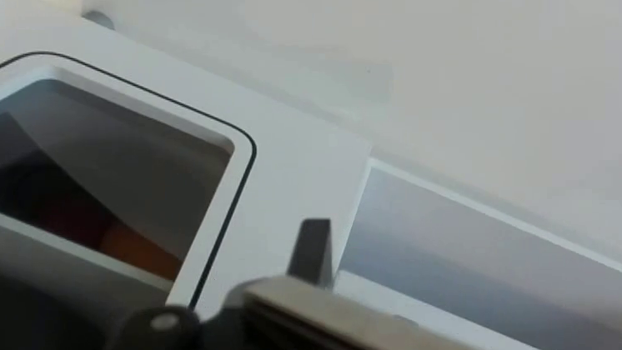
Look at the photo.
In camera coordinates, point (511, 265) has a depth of 0.399 metres.
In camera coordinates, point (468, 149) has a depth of 0.433 metres.
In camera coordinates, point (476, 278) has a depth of 0.412 metres.
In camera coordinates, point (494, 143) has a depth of 0.424 metres.
